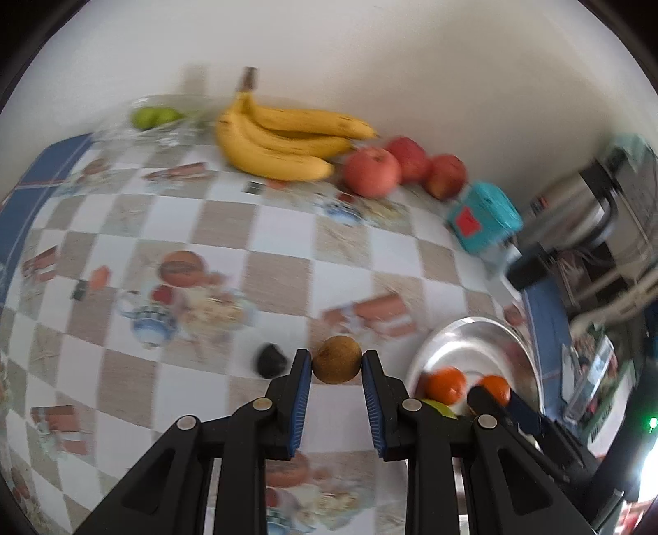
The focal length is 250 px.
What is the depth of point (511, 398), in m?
0.15
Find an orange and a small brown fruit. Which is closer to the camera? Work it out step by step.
Orange: at (496, 385), depth ~ 15.5 cm
Small brown fruit: at (337, 363), depth ~ 11.9 cm
Compare the depths: 11.9 < 15.5
Answer: small brown fruit
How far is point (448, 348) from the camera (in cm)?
25.0
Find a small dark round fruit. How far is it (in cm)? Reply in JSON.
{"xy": [270, 361], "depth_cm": 18.7}
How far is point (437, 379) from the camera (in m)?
0.21
